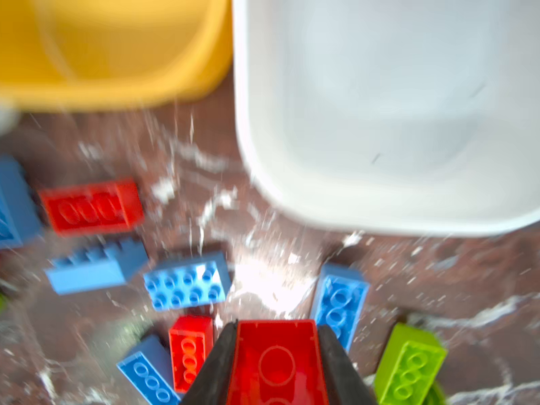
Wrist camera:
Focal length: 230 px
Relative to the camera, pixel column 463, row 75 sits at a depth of 0.145m.
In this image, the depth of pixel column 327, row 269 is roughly 0.179m.
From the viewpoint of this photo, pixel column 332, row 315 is 0.182m away.
